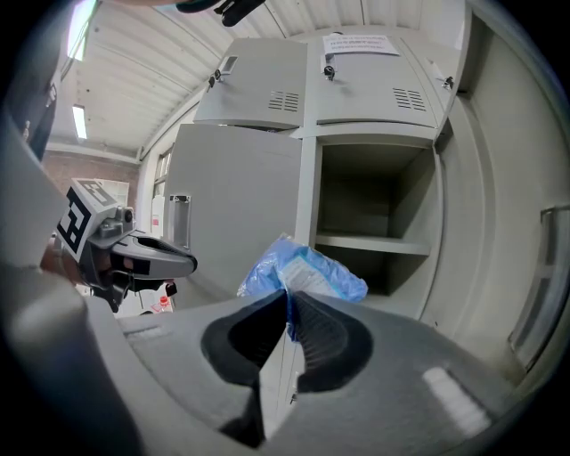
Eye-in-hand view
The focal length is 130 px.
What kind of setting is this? Indoors, in front of metal lockers
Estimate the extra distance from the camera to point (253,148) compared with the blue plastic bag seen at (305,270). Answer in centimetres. The camera's distance to point (253,148) is greater than its distance to the blue plastic bag seen at (305,270) by 11 cm.
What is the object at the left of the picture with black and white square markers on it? It is another gripper, with a marker cube attached to it.
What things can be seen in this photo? Lockers, a plastic packet, grippers, ceiling lights, a paper notice
